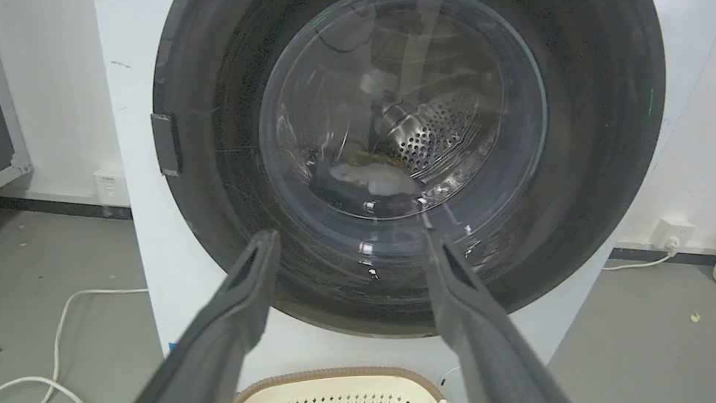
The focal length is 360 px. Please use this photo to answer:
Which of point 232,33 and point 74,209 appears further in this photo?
point 74,209

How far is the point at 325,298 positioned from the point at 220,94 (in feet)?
0.85

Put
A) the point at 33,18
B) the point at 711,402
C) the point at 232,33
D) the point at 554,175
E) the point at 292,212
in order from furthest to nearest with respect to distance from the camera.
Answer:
the point at 33,18, the point at 711,402, the point at 292,212, the point at 554,175, the point at 232,33

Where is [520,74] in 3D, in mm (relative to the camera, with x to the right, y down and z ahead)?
(167, -130, 374)

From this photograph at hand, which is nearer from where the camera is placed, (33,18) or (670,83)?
(670,83)

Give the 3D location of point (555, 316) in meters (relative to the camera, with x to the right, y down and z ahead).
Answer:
(0.287, 0.167, 0.514)

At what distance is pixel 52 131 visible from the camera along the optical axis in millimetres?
960

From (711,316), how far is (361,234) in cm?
110.4

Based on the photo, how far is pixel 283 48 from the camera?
358 mm

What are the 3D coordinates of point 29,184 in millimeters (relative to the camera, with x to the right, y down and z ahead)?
(-971, -51, 1030)

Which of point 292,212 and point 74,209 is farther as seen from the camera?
point 74,209

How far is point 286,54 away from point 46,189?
1.09 m

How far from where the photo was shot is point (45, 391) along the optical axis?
0.58m

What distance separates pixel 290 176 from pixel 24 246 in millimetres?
967

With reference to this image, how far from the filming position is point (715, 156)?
100.2 cm

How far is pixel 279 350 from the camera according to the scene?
53.9 cm

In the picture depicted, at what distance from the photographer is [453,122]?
0.42 metres

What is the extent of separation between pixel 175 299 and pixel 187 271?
55 mm

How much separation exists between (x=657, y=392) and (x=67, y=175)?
156.7 centimetres

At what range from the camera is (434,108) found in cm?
41.3

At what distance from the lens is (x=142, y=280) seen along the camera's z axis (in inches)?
33.62

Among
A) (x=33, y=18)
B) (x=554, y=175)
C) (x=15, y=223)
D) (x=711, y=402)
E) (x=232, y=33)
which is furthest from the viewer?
(x=15, y=223)

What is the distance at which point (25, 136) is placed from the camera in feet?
3.17
